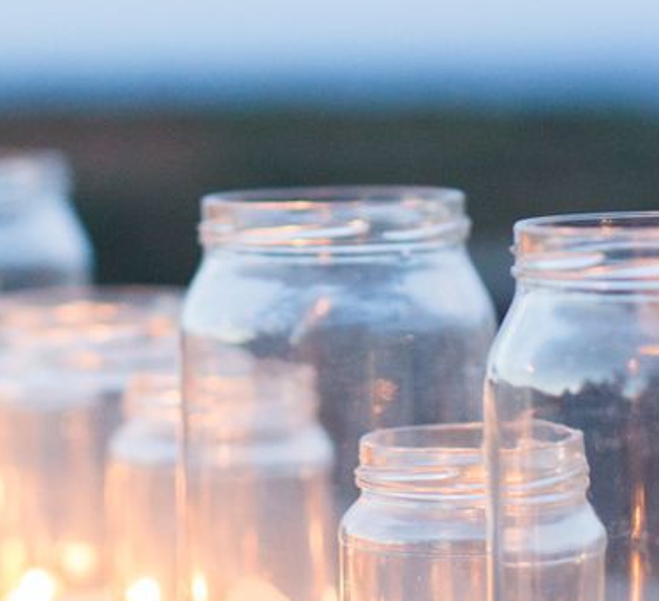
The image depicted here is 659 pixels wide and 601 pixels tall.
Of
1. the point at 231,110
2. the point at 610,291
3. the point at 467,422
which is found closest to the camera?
the point at 610,291

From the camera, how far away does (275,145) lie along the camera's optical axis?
840 cm

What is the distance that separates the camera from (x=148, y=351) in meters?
2.79

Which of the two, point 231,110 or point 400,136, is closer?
point 400,136

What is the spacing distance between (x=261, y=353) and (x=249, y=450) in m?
0.12

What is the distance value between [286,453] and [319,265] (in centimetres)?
21

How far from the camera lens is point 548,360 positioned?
1.81m

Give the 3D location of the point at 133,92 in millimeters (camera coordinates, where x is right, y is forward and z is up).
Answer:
(-1263, 14503, 1336)

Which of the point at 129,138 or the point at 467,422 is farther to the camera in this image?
the point at 129,138

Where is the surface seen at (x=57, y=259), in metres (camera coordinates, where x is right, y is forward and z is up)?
(-0.39, 3.26, 0.06)

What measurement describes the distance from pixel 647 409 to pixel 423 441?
12.1 inches

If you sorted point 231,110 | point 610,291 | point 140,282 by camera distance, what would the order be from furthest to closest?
point 231,110, point 140,282, point 610,291

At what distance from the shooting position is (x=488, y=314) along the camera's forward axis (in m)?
2.27

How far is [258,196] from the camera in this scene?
2.36 metres

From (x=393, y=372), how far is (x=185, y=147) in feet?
22.9

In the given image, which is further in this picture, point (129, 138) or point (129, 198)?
point (129, 138)

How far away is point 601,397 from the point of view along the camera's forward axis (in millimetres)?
1812

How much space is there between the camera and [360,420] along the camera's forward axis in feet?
7.41

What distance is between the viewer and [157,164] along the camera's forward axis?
8014 mm

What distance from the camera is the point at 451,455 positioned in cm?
201

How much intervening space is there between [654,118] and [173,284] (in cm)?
312

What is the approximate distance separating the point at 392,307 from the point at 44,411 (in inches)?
29.2

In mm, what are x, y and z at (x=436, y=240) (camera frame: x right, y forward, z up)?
(107, 2262, 60)
